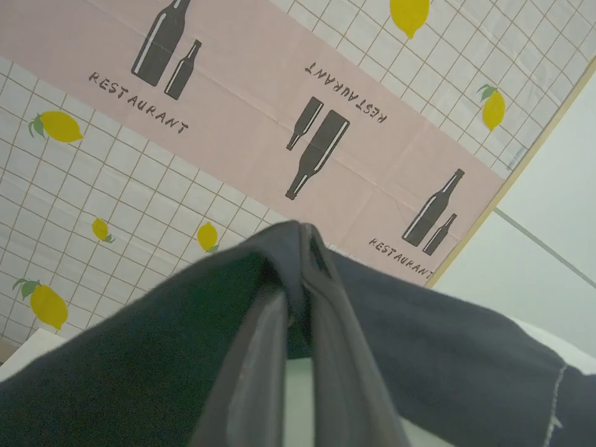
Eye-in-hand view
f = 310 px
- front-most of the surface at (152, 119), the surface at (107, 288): The surface at (152, 119).
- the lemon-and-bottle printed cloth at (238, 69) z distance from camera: 0.536 m.
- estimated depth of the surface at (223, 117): 0.556 m.
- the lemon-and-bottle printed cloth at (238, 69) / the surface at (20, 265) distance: 0.611 m.
